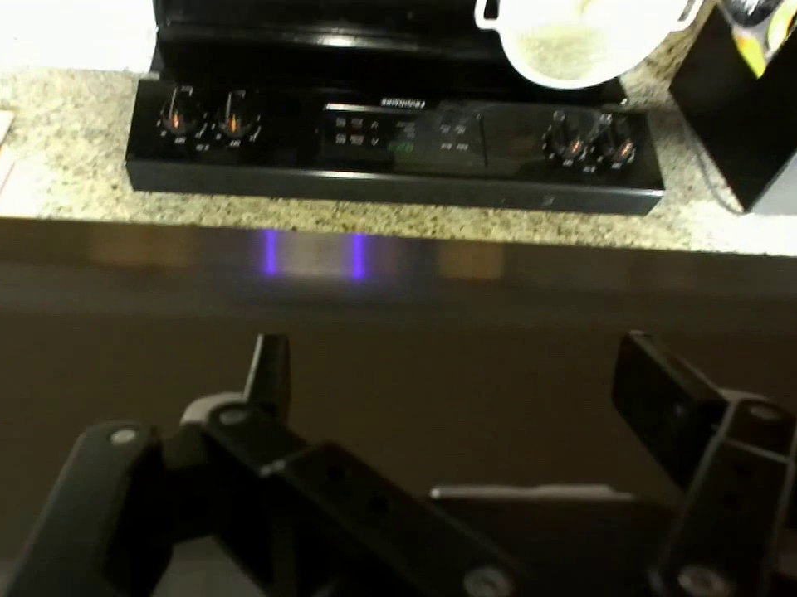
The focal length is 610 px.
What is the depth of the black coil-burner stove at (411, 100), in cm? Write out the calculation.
True span ≈ 73.7 cm
Edges: (139, 87), (629, 111)
Span in pixels = √((629 − 139)² + (111 − 87)²) = 491 px
Distance from the camera = focal length × true span / span in pixels = 610 × 73.7 / 491 = 91.6 cm
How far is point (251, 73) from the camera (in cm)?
90.4
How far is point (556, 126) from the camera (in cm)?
91.1
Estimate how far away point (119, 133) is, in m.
0.94
